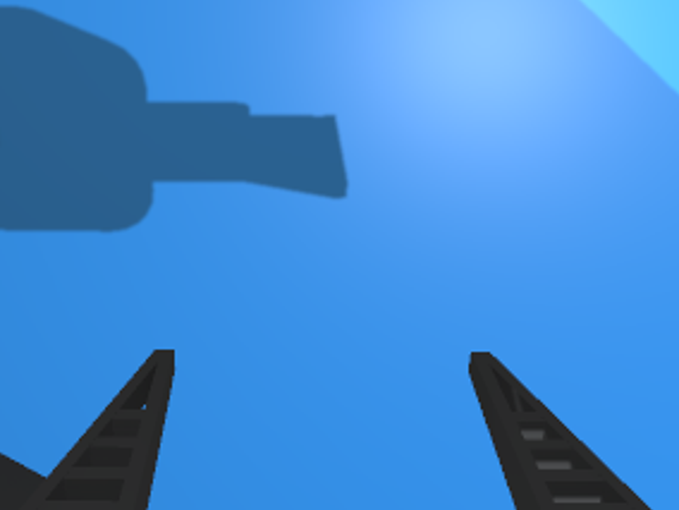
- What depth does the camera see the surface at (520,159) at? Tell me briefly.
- Roughly 24.0 centimetres from the viewpoint.
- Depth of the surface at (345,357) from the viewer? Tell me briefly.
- It's roughly 26.9 centimetres from the lens.
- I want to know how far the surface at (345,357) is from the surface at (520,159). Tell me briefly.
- About 9.1 centimetres, straight-line.
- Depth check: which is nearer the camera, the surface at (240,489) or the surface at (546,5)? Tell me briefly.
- The surface at (546,5), it seems.
